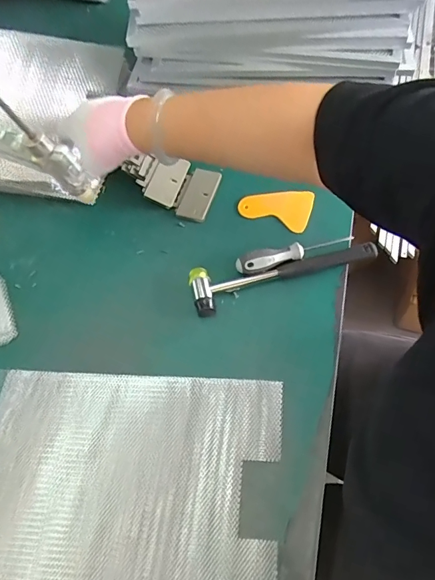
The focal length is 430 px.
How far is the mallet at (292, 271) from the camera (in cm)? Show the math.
Opposite edges: (189, 285), (377, 255)
Real span ≈ 25.2 cm
Span in the image = √((377 - 189)² + (285 - 255)²) = 190 px
Distance = focal length × real span / span in the image = 430 × 25.2 / 190 = 57.0 cm
